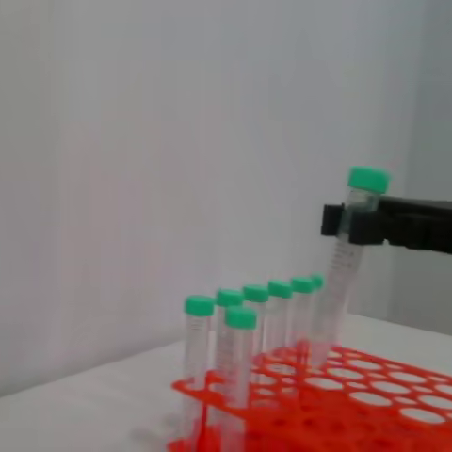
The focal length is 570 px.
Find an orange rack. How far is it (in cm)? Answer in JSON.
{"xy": [364, 402], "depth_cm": 43.1}
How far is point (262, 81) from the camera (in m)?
0.774
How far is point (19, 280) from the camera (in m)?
0.515
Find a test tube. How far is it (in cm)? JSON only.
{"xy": [200, 306], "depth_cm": 39.8}
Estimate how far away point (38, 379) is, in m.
0.535
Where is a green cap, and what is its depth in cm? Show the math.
Pixel: (241, 317)
Edges: (225, 317), (256, 317)
Apparent size = 256 − 225 = 31 px
Actual size ≈ 2.0 cm
Depth = focal length × actual size ÷ apparent size = 570 × 2.0 ÷ 31 = 36.8 cm
